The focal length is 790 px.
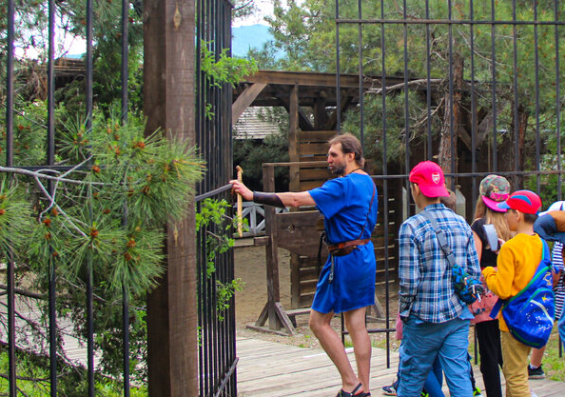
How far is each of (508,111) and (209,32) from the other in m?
8.51

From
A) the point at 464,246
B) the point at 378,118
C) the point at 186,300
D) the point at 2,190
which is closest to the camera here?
the point at 2,190

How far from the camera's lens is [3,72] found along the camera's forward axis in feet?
12.9

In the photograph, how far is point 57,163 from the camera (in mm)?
2571

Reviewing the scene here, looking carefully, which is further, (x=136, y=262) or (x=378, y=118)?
(x=378, y=118)

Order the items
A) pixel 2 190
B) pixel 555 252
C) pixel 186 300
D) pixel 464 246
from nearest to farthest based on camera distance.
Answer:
pixel 2 190 < pixel 186 300 < pixel 464 246 < pixel 555 252

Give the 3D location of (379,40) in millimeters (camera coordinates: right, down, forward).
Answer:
(1377, -2257, 11112)

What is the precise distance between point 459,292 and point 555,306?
1145mm

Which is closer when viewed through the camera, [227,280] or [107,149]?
[107,149]

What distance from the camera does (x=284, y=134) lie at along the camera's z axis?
17578 mm

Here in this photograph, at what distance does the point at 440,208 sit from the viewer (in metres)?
3.73

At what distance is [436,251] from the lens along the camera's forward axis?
358cm

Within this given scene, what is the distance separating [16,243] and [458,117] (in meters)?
11.4

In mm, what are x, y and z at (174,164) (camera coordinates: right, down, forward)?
(-330, -108, 2493)

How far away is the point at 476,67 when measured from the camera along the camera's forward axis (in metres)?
10.5

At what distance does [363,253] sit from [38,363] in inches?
64.7

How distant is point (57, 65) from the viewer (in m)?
7.36

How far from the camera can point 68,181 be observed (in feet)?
8.14

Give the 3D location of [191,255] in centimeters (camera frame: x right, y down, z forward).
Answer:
(-34, 21, 307)

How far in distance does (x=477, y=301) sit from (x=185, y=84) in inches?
67.5

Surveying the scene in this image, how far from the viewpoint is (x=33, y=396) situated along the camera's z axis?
4543 millimetres

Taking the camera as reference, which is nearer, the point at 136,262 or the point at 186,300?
the point at 136,262

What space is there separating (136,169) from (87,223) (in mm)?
213
